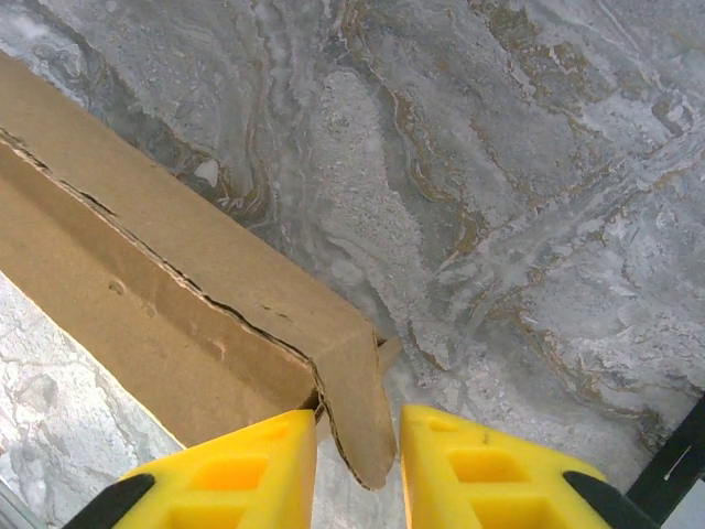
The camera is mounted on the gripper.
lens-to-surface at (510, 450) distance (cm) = 7.0
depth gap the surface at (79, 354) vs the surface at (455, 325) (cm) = 5.0
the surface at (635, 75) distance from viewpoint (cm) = 27.9
